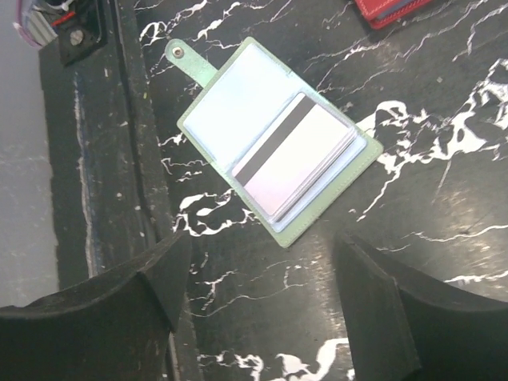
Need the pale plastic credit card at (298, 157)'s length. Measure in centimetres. Roughly 8.6 centimetres
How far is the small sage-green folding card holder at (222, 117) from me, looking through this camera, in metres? Roughly 0.298 metres
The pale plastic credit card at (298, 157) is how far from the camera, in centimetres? Roughly 26.1 centimetres
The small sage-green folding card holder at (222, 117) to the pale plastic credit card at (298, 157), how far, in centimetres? Roughly 8.2 centimetres
